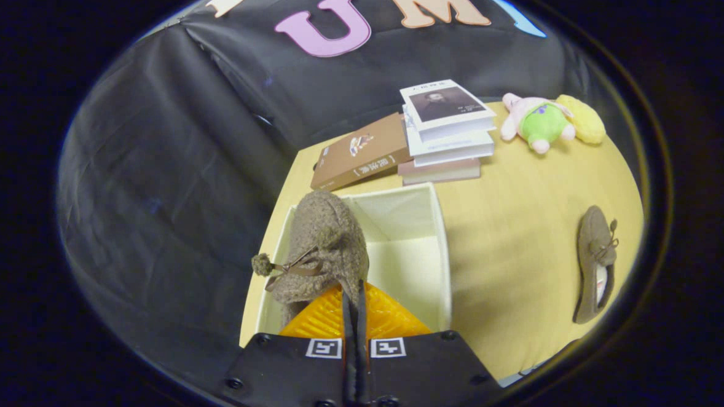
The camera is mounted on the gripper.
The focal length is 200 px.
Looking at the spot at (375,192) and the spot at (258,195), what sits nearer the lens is the spot at (375,192).
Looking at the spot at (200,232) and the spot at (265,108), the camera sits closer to the spot at (200,232).
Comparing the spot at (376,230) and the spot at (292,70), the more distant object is the spot at (292,70).
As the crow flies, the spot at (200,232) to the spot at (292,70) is 0.755m.
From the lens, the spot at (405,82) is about 0.599m away.
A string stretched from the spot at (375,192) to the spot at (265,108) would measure 0.789m.
